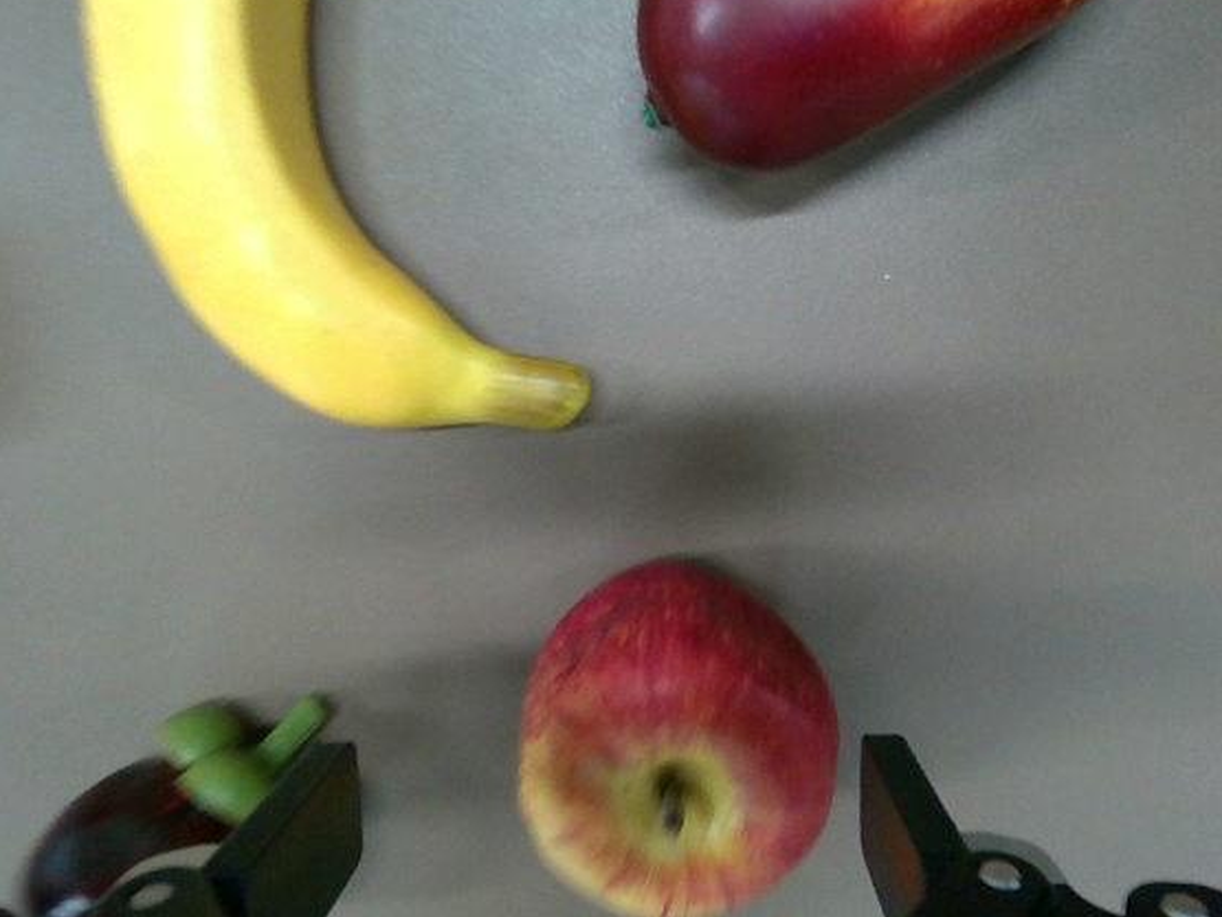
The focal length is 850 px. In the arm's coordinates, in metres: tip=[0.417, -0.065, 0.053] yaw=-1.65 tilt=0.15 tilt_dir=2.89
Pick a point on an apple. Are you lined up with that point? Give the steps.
Apple: at (678, 739)
Where the gripper would land: (620, 717)
Offset right in the picture ≈ 0.012 m
Offset up in the picture ≈ -0.005 m
Picture right, in the arm's axes = (cos(yaw), sin(yaw)) = (cos(-1.65), sin(-1.65)) = (-0.079, -0.997)
Picture up, in the arm's axes = (-sin(yaw), cos(yaw)) = (0.997, -0.079)
Move = offset right × picture right + offset up × picture up = 0.012 × (-0.079, -0.997) + (-0.005) × (0.997, -0.079) = (-0.006, -0.012) m
Goal = tip + move = (0.417, -0.065) + (-0.006, -0.012) = (0.411, -0.077) m
Distance to move = √((-0.006)² + (-0.012)²) = 0.013 m
Lined up (within 0.02 m)? 0.013 < 0.02, so yes
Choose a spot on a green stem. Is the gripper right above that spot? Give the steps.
Green stem: at (231, 783)
Where the gripper would land: (620, 717)
Offset right in the picture ≈ -0.098 m
Offset up in the picture ≈ -0.030 m
Picture right, in the arm's axes = (cos(yaw), sin(yaw)) = (cos(-1.65), sin(-1.65)) = (-0.079, -0.997)
Picture up, in the arm's axes = (-sin(yaw), cos(yaw)) = (0.997, -0.079)
Move = offset right × picture right + offset up × picture up = -0.098 × (-0.079, -0.997) + (-0.030) × (0.997, -0.079) = (-0.022, 0.100) m
Goal = tip + move = (0.417, -0.065) + (-0.022, 0.100) = (0.395, 0.035) m
Distance to move = √((-0.022)² + 0.100²) = 0.102 m
Lined up (within 0.02 m)? 0.102 ≥ 0.02, so no
